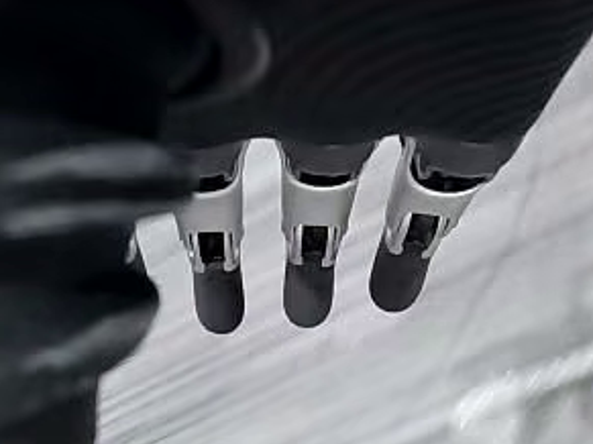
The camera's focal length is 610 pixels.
depth of the point at column 591, row 400
(Unit: cm) No need to be exact. ~48 centimeters
From this vantage point, how far off is the point at column 557, row 337? (Unit: cm) No need to be exact. ~50 centimeters
i need the depth for the point at column 418, row 200
(Unit: cm) No need to be exact. ~13 centimeters
How far would I have to move to get from the point at column 418, row 200 to the point at column 261, row 440 in a straight line? (Unit: cm) No need to be exact. ~48 centimeters
